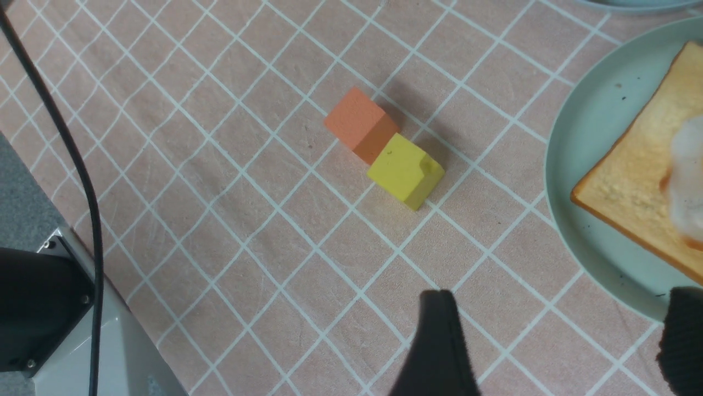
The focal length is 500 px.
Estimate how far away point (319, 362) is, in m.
0.35
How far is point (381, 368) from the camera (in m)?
0.34
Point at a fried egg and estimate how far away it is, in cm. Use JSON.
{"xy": [686, 181], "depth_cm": 27.9}
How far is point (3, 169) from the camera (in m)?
1.53
